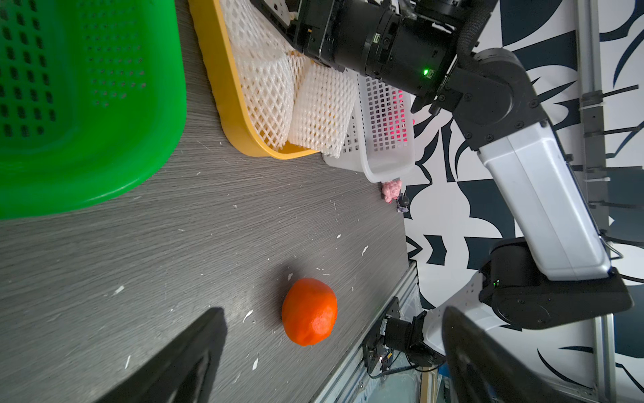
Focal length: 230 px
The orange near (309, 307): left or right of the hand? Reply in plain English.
Hmm, left.
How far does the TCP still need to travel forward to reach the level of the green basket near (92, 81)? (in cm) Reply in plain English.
12.0 centimeters ahead.
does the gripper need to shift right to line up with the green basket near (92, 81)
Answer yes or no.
no
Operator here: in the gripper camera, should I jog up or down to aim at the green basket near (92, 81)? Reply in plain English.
Direction: up.
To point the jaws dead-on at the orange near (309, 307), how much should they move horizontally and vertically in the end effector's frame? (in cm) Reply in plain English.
The gripper should go 2.2 centimeters left and 15.6 centimeters down.
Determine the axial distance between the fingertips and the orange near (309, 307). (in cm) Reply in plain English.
It's 12.9 centimeters.
